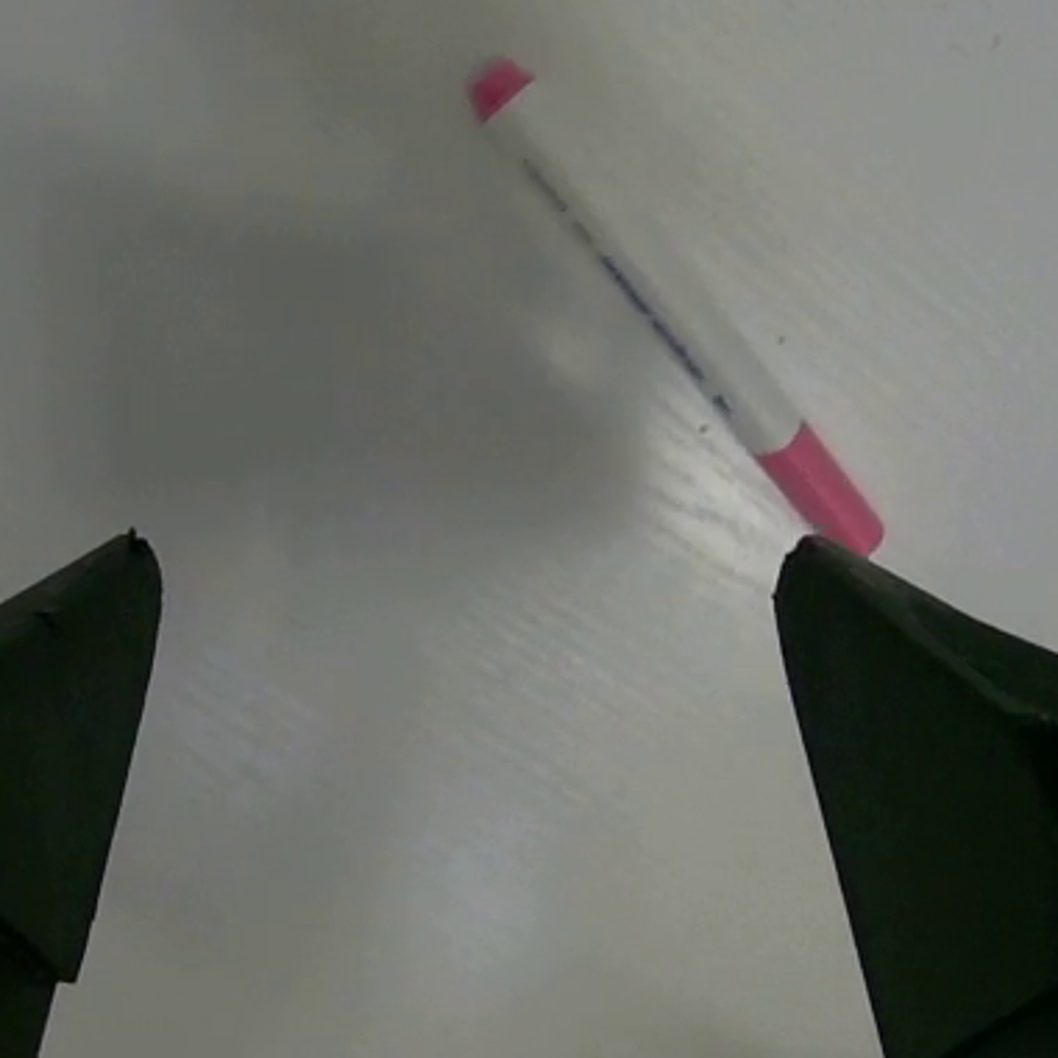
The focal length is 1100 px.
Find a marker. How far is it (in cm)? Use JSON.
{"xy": [513, 109], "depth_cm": 21.2}
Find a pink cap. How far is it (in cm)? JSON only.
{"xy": [806, 471], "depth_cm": 22.4}
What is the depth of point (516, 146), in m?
0.213
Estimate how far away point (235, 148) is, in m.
0.211
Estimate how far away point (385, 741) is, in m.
0.234
